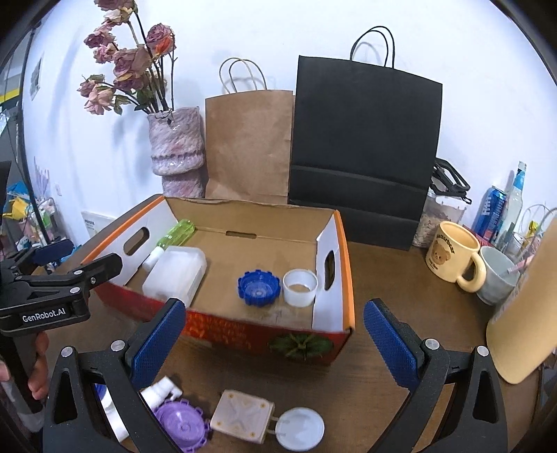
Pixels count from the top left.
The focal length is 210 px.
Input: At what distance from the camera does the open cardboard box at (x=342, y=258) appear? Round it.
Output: Maybe 23 cm.
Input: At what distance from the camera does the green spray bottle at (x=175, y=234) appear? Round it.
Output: Maybe 33 cm.
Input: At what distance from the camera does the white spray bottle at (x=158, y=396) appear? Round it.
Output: Maybe 13 cm.
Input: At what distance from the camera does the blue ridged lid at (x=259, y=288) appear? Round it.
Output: Maybe 26 cm.
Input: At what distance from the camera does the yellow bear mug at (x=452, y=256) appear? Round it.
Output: Maybe 26 cm.
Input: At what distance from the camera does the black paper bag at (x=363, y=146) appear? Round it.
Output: Maybe 30 cm.
